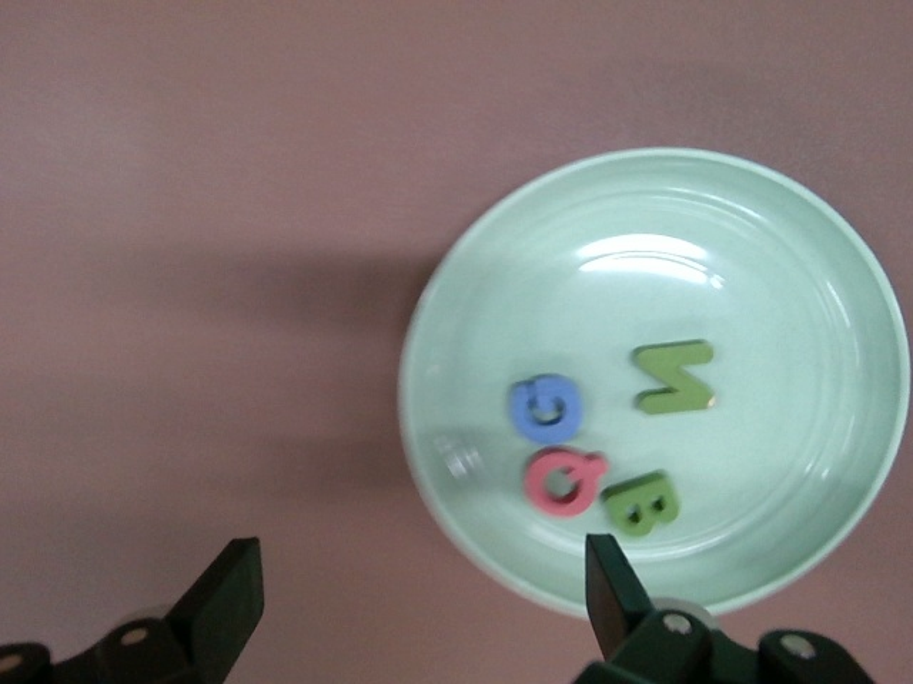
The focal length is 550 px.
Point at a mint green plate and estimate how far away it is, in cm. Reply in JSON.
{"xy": [622, 252], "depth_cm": 23.4}
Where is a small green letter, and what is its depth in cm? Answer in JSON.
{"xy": [682, 392], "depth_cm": 23.8}
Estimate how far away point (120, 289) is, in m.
0.260
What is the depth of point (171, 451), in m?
0.274
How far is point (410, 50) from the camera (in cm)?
22.9
